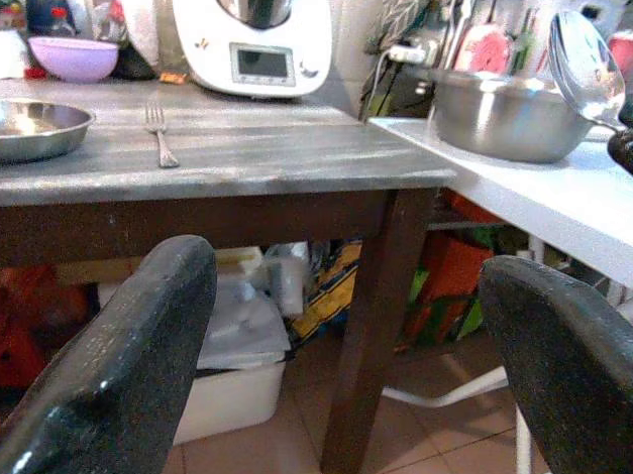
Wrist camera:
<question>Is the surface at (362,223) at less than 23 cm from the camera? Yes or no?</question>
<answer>No</answer>
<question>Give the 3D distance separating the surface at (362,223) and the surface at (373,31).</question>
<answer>About 66.6 cm apart.</answer>
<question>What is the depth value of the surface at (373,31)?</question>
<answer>The surface at (373,31) sits about 97.6 cm away.</answer>
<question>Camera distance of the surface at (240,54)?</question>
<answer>The surface at (240,54) sits about 74.5 cm away.</answer>
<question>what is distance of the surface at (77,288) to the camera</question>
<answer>I'd say 91.8 cm.</answer>
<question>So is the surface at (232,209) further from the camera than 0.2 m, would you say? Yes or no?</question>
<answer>Yes</answer>
